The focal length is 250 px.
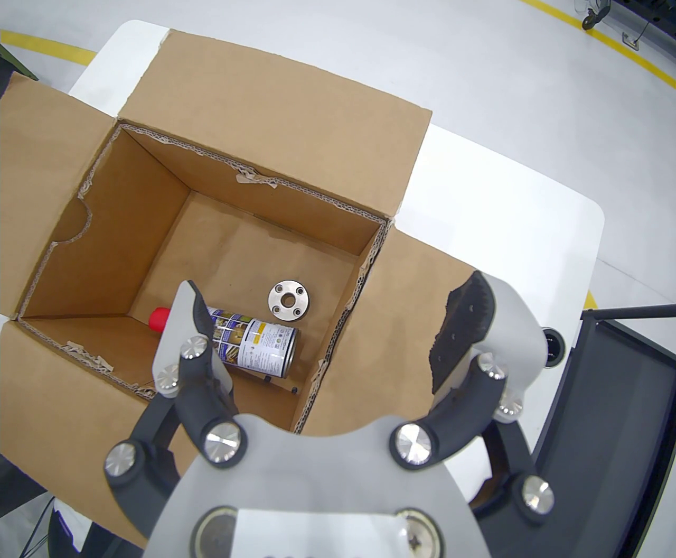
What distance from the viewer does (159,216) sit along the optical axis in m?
0.357

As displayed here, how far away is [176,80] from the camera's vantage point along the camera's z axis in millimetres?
247

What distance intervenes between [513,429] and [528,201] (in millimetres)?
460

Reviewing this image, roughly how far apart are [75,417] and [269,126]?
0.320 meters

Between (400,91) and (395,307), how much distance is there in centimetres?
136.2

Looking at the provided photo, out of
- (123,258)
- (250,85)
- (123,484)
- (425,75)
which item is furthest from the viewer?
(425,75)

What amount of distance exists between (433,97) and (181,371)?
1523 mm

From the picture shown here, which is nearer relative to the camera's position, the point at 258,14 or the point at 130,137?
the point at 130,137

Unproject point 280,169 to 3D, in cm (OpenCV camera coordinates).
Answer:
(-5.0, -9.5, 23.6)

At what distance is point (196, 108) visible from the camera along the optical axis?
0.243m

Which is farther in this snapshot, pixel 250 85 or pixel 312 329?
pixel 312 329

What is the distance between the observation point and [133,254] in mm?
338

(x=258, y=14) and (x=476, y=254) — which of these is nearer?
(x=476, y=254)

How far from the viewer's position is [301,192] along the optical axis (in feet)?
0.798

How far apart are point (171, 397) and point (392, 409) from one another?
19.2 centimetres

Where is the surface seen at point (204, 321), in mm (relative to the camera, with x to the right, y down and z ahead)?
(-52, 20, 100)

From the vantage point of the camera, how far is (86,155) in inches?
9.36

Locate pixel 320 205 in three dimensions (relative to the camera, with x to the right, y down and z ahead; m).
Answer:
(-0.013, -0.066, 0.256)

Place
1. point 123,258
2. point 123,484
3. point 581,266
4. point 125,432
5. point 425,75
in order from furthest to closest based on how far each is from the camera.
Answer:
point 425,75 → point 581,266 → point 123,258 → point 125,432 → point 123,484

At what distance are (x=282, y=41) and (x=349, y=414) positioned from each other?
1.678m

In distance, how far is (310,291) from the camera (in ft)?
1.241

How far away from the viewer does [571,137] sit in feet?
3.824

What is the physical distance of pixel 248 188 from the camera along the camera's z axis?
29.1 centimetres
